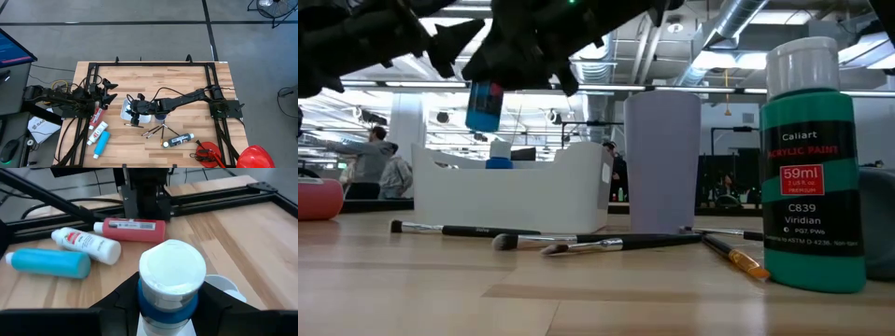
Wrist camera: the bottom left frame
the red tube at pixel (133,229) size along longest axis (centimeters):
13.9
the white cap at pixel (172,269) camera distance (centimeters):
6.7
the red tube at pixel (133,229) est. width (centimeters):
4.7
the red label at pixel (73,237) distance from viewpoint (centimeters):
30.8
